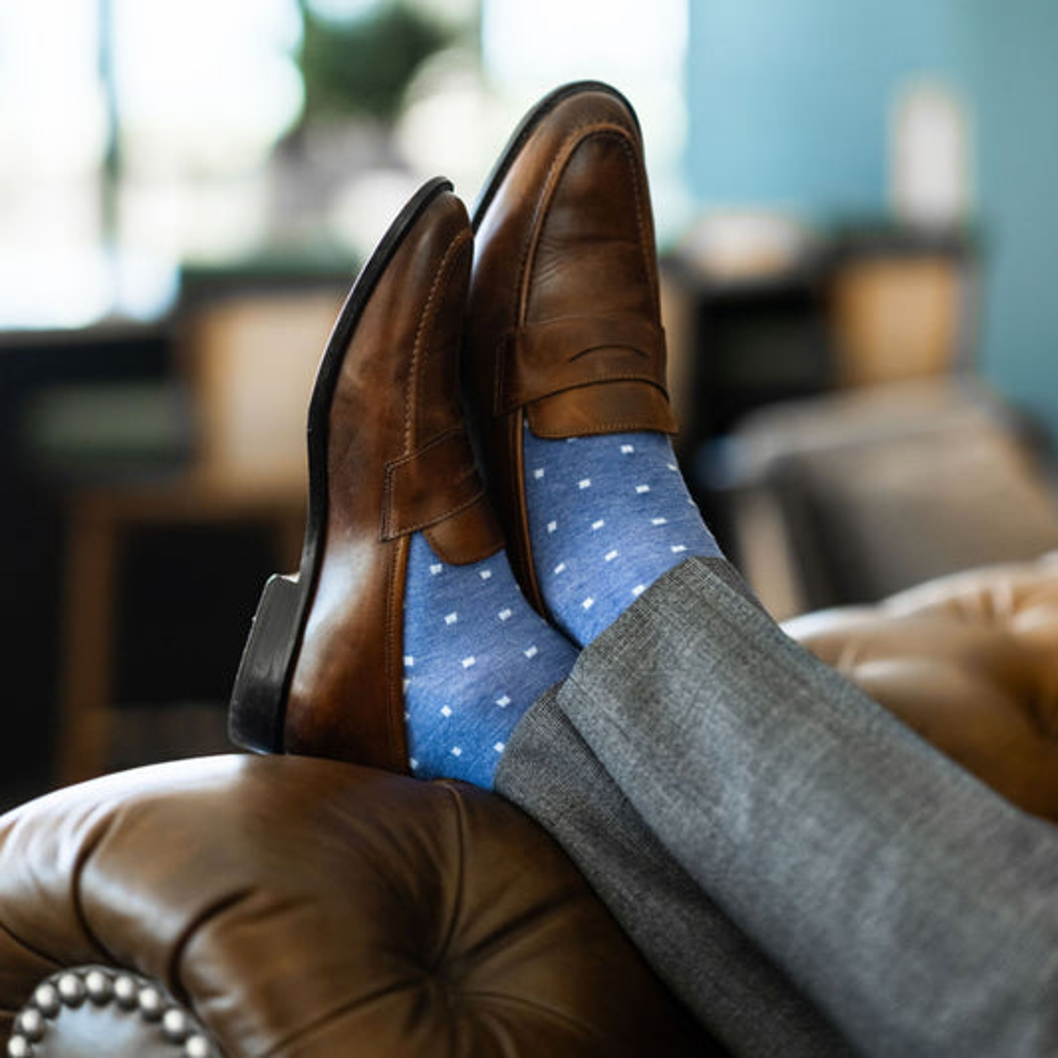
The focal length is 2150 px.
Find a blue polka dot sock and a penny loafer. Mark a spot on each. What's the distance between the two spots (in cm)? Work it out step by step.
Blue polka dot sock: at (471, 663), depth ≈ 98.7 cm
Penny loafer: at (372, 501), depth ≈ 99.3 cm
Offset across the image ≈ 8.8 cm
Depth offset = 99.3 − 98.7 = 0.6 cm
Total distance = √(offset across the image² + depth offset²) = √(8.8² + 0.6²) = 8.8 cm
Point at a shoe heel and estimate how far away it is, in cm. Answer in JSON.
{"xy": [266, 667], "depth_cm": 99.1}
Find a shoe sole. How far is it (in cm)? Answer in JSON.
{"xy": [300, 586], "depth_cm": 99.4}
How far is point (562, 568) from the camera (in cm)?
103.4
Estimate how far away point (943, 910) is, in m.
0.779
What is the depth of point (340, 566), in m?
0.996
